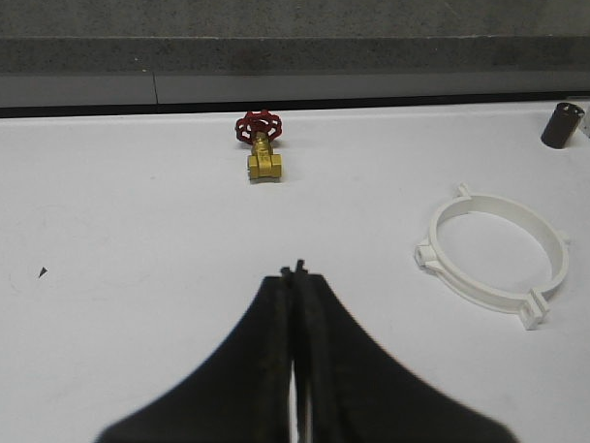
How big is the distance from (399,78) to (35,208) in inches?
17.24

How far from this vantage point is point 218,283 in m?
0.404

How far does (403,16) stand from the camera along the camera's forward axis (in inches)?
21.14

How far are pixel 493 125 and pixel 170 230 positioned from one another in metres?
0.417

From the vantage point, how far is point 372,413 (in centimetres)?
6.4

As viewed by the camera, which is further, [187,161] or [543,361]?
[187,161]

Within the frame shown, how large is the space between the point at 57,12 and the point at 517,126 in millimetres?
543

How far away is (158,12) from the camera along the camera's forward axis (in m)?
0.486

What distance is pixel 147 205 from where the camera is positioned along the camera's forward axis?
1.522ft

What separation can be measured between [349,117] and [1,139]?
39.8 cm

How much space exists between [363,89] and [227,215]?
0.264 m

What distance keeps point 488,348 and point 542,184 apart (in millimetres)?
234

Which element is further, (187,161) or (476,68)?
(476,68)

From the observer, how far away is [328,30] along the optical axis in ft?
1.737

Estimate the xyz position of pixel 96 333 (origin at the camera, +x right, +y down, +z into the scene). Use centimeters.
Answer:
(-15.0, 8.5, 36.5)

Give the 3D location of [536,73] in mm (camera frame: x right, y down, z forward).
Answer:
(314, -193, 618)

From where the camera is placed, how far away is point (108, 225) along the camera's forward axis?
1.448ft

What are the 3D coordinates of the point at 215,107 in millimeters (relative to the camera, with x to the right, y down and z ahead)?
(-99, -142, 584)

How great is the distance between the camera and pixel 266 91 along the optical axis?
0.581m

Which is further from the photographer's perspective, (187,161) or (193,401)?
(187,161)

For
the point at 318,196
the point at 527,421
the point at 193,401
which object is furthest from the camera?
the point at 318,196

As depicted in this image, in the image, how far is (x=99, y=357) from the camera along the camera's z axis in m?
0.352

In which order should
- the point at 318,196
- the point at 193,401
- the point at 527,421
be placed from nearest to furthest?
the point at 193,401 → the point at 527,421 → the point at 318,196
